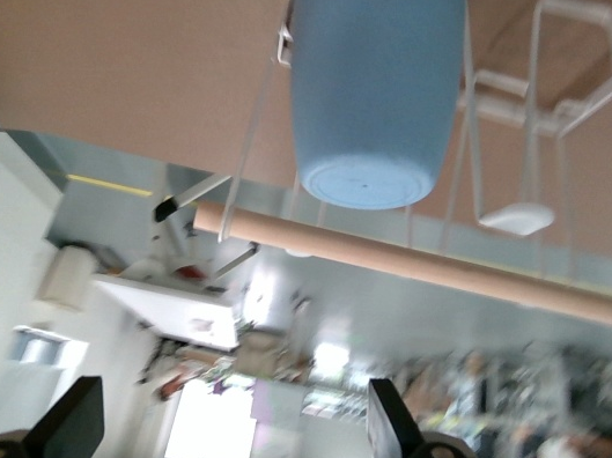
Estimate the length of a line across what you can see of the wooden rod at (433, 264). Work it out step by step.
Real span ≈ 1.4 cm
Endpoints: (429, 282), (436, 254)
Span in pixels = √((436 − 429)² + (282 − 254)²) = 29 px
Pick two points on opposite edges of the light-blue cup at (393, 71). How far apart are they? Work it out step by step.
Real span ≈ 6.7 cm
Endpoints: (290, 65), (459, 75)
Span in pixels = √((459 − 290)² + (75 − 65)²) = 169 px
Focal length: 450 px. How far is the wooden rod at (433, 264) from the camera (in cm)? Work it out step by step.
Depth = focal length × real span / span in pixels = 450 × 1.4 / 29 = 21.7 cm
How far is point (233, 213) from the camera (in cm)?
21.2
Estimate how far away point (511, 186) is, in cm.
43.8
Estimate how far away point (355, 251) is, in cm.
21.4
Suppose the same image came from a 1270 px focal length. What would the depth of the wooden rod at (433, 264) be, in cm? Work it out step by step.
Depth = focal length × real span / span in pixels = 1270 × 1.4 / 29 = 61.3 cm
